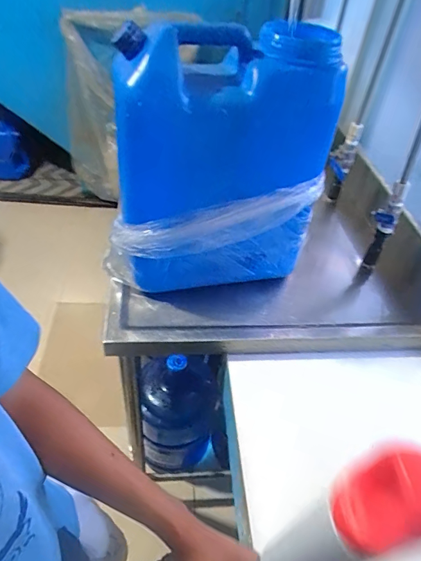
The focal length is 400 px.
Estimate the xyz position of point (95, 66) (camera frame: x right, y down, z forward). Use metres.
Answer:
(-0.473, -0.883, 1.654)

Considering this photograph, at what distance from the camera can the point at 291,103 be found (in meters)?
0.56

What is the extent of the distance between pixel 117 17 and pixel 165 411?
1.44m

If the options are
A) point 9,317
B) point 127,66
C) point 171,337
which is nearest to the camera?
point 9,317

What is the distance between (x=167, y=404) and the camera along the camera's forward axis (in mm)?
1092

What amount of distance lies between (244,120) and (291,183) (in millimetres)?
128

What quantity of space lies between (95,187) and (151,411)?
1.37m

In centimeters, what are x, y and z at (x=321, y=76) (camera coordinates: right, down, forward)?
(14.8, -27.0, 53.1)

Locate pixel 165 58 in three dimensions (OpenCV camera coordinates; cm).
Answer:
(-5.7, -28.3, 51.0)

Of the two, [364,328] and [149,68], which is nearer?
[149,68]

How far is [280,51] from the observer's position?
0.52m

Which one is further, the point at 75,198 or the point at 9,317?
the point at 75,198

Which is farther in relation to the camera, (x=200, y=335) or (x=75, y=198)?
(x=75, y=198)

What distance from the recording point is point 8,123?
217.2 cm

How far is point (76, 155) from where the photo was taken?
6.668 ft

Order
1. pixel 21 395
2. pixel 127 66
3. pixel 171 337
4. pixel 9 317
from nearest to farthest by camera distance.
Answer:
pixel 9 317
pixel 21 395
pixel 127 66
pixel 171 337

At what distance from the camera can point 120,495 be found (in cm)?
43.1

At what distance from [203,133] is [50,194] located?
187.4 centimetres

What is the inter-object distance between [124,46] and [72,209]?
1775 millimetres

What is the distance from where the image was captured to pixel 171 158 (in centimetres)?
56.0

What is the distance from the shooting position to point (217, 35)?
1.994ft

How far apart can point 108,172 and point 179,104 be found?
1529 millimetres

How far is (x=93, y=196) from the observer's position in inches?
83.99
